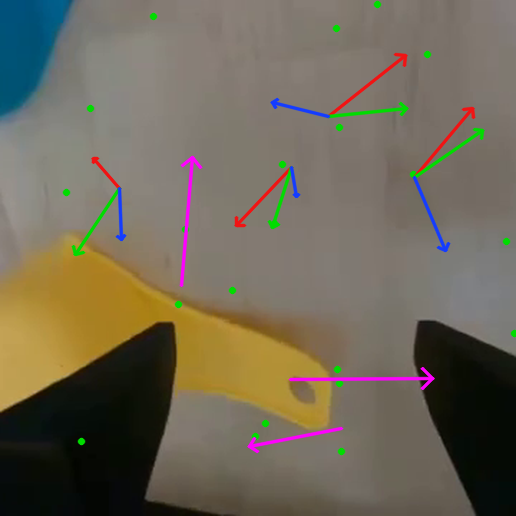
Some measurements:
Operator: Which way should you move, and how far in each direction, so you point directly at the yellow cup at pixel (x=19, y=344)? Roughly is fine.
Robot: Left by 8 cm, down by 2 cm.
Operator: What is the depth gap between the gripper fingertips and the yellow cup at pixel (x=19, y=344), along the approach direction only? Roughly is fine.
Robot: 3 cm.
